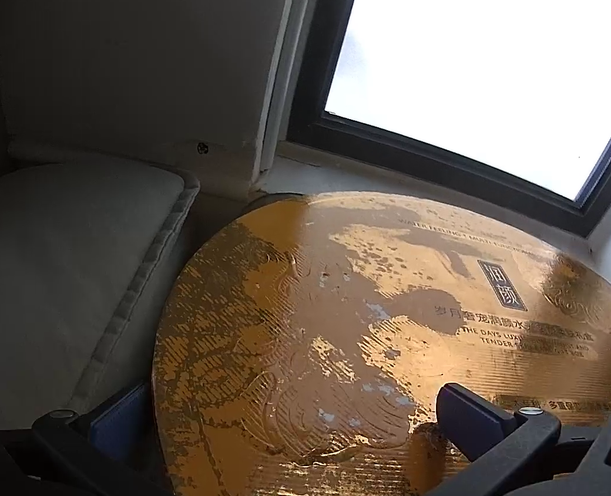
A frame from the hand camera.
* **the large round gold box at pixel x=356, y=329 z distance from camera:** 0.172 metres
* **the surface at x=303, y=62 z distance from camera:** 0.492 metres
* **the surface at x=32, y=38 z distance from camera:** 0.379 metres
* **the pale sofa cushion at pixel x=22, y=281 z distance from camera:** 0.256 metres
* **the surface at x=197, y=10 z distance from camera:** 0.360 metres
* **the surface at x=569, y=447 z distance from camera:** 0.079 metres
